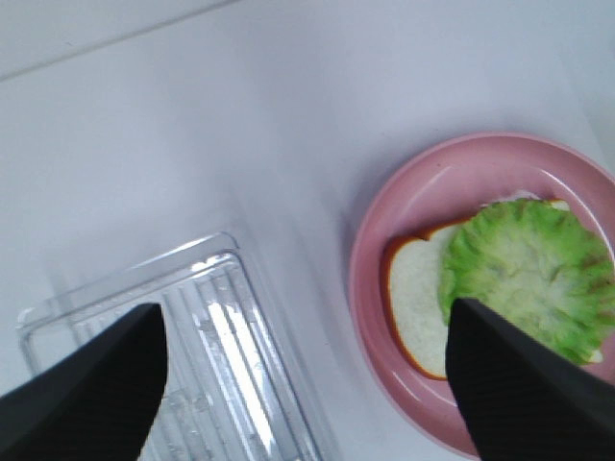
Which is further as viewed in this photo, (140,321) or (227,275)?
(227,275)

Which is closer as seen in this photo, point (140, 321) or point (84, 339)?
point (140, 321)

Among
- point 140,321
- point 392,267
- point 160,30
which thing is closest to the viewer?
point 140,321

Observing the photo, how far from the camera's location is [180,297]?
322 mm

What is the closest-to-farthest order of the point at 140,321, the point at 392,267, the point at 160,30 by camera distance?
the point at 140,321 → the point at 392,267 → the point at 160,30

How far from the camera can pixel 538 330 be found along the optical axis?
1.008 ft

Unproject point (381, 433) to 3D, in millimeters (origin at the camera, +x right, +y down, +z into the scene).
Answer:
(52, 152, 324)

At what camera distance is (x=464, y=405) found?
0.364 ft

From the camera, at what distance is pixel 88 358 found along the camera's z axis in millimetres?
89

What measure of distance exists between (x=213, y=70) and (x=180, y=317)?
0.172 meters

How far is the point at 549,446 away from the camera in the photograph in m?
0.077

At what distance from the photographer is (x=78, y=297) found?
0.319 metres

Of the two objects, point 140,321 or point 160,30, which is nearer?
point 140,321

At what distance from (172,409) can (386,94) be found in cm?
26.2

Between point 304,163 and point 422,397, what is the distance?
0.578ft

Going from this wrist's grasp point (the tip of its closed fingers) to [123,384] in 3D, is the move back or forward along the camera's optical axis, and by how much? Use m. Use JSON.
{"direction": "back", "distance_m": 0.027}

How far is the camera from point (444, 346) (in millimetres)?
307

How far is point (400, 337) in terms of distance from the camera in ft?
1.005

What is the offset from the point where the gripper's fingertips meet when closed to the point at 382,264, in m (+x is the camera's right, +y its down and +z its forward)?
(0.053, 0.006, 0.201)

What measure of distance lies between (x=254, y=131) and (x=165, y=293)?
12.7 cm

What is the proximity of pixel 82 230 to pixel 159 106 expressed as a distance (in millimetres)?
99

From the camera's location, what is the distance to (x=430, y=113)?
343 millimetres

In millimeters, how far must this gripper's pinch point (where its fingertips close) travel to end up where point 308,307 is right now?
210

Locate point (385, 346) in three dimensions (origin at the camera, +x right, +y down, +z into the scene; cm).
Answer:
(5.3, 9.1, 31.7)

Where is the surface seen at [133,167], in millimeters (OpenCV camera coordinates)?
(-118, -29, 326)

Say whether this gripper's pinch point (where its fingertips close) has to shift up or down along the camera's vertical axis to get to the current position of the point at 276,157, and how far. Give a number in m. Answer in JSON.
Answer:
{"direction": "up", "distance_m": 0.068}

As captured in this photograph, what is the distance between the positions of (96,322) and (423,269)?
219 millimetres
